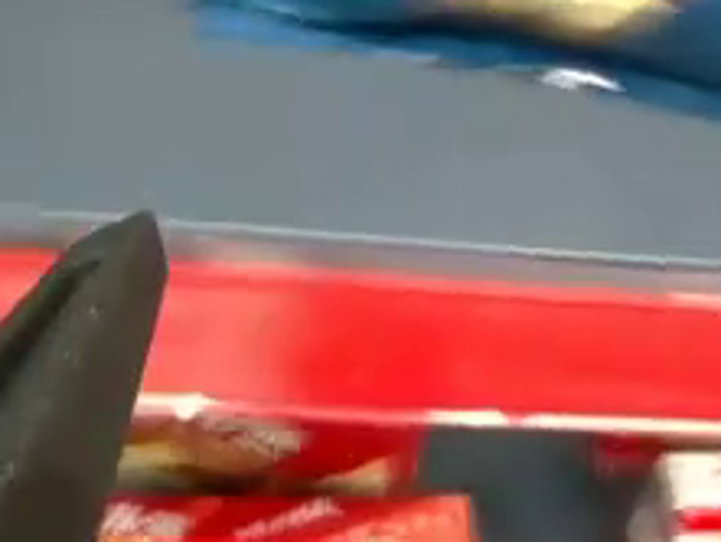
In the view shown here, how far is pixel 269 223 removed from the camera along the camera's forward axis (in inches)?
10.28

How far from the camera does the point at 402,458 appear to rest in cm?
58.9

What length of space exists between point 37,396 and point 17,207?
0.577ft

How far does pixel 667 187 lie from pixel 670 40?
0.04 m

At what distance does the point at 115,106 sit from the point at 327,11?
6.0cm

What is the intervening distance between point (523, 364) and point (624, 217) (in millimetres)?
46

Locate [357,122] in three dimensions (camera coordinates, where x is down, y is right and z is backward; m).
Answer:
(-0.039, 0.000, -0.285)

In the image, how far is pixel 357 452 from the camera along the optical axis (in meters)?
0.58

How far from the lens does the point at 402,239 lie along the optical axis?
0.855 ft

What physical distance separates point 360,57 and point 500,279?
0.08 meters

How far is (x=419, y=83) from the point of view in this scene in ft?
0.97

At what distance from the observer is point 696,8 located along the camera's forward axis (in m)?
0.25

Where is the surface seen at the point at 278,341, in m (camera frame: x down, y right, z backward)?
(0.017, -0.019, -0.266)

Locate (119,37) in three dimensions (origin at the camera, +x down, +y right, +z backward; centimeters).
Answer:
(-6.3, -6.4, -30.1)

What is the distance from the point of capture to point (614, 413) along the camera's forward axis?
10.79 inches

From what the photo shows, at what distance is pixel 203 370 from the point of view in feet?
0.89

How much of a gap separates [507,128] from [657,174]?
0.04 metres

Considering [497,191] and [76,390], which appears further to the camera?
[497,191]

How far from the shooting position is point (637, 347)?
0.870 feet

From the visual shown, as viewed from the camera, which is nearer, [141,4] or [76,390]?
[76,390]
